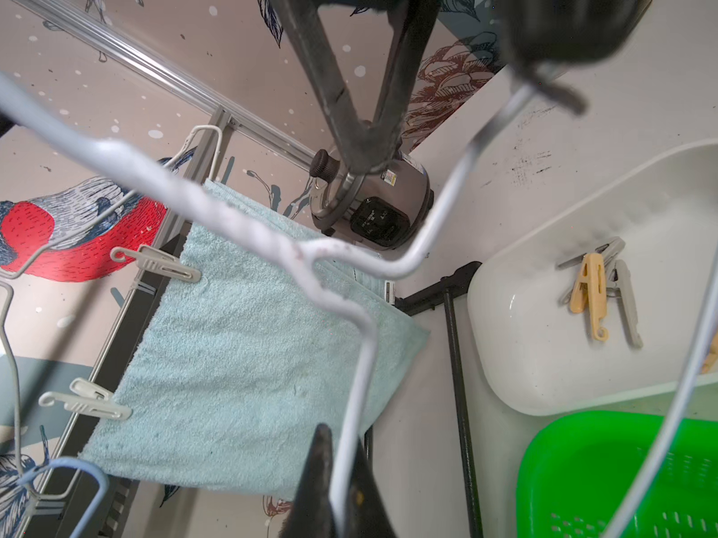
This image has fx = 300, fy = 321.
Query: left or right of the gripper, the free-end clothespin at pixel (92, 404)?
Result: Left.
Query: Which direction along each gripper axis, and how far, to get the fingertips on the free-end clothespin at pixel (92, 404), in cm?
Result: 22.5cm left, then 14.9cm down, then 13.4cm forward.
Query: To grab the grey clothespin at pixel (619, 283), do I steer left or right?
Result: Right.
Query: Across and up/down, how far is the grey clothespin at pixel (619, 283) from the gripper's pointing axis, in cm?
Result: 26.8cm right, then 5.6cm down.
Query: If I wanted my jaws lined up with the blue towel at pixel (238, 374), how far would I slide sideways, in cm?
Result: 10.7cm left.
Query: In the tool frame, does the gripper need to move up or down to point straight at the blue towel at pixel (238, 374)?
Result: Down.
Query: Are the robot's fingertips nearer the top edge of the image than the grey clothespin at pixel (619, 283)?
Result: No.
